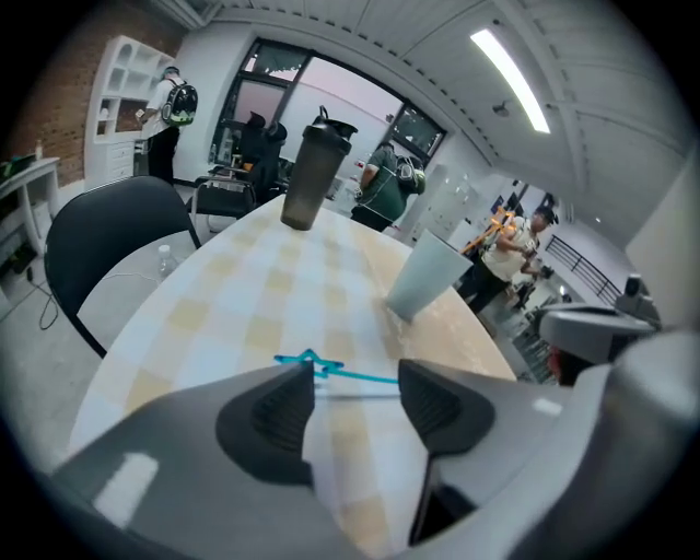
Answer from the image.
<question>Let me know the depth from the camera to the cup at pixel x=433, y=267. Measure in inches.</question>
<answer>7.4 in</answer>
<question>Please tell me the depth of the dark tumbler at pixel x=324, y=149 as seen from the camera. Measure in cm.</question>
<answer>23.1 cm</answer>
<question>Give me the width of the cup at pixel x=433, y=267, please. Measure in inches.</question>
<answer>2.5 in</answer>
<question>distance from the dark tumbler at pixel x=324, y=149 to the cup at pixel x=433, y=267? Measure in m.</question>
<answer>0.254 m</answer>
